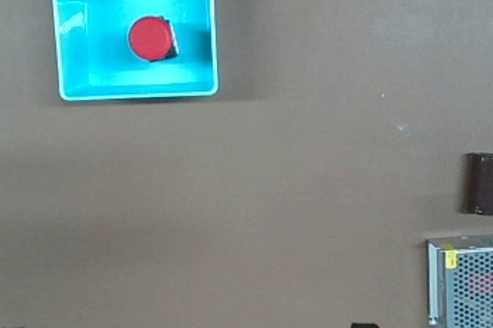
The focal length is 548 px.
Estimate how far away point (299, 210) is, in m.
0.576
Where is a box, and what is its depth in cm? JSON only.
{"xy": [89, 58], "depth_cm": 55.7}
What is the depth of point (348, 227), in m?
0.578
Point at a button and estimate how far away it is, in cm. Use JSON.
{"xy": [150, 38], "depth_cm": 48.1}
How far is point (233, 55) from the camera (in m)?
0.558
